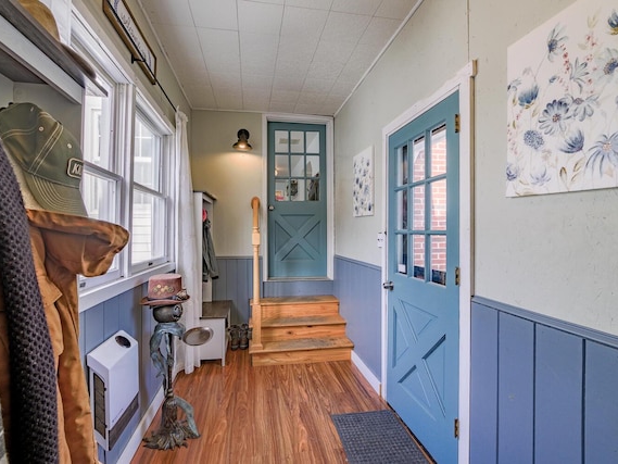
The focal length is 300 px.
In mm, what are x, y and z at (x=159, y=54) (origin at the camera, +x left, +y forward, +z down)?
(1130, 2229, -1332)

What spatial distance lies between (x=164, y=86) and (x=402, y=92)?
185cm

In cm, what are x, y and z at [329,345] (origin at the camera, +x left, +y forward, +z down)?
(-20, 292, 111)

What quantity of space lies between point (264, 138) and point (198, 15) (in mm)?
1661

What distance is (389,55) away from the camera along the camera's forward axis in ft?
7.28

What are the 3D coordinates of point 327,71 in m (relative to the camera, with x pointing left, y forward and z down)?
(-0.16, 2.61, -1.41)

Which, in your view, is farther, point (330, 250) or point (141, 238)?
point (330, 250)

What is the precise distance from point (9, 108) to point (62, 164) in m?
0.13

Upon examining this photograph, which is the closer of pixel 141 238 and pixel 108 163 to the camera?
pixel 108 163

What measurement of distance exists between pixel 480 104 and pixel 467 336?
1.07m

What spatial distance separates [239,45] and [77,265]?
7.25ft

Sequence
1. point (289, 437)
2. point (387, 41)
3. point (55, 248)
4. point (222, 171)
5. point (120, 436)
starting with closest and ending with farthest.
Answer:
1. point (55, 248)
2. point (120, 436)
3. point (289, 437)
4. point (387, 41)
5. point (222, 171)

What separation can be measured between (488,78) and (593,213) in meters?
0.73

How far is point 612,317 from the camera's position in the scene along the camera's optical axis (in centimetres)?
86

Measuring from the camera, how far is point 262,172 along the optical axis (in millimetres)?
3553

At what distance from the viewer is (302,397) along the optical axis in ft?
7.45

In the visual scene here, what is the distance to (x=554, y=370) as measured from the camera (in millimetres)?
1015

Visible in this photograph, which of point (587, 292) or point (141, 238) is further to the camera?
point (141, 238)

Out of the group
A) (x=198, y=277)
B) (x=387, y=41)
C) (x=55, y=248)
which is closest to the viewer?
(x=55, y=248)

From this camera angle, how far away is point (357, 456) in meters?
1.66

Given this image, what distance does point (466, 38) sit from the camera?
1.43 metres

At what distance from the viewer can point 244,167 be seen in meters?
3.53

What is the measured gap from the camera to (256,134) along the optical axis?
354 centimetres
